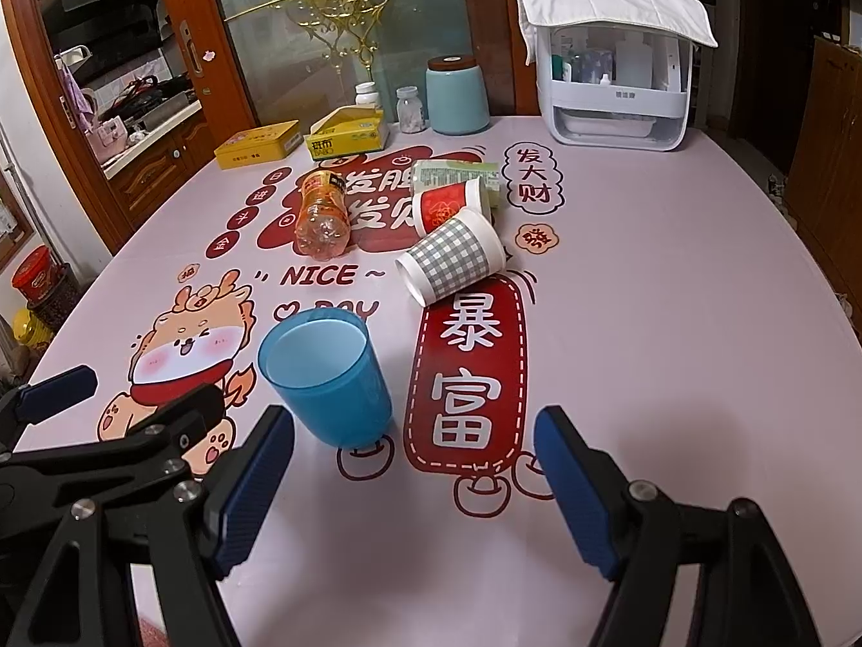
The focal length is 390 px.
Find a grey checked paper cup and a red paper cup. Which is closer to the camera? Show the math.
Grey checked paper cup: pixel (460, 253), depth ≈ 34.2 cm
Red paper cup: pixel (435, 206), depth ≈ 40.6 cm
Depths: 34.2 < 40.6
Closer: grey checked paper cup
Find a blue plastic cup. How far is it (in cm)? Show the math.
Pixel: (317, 357)
Edge pixels: (280, 396), (378, 363)
Apparent span = √((378 − 280)² + (396 − 363)²) = 103 px
True span ≈ 6.3 cm
Distance = focal length × true span ÷ apparent span = 390 × 6.3 ÷ 103 = 23.9 cm
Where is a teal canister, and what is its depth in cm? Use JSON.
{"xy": [457, 95], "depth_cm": 60.1}
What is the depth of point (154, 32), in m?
1.552
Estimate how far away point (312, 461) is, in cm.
28.2
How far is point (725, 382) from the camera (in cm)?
26.0
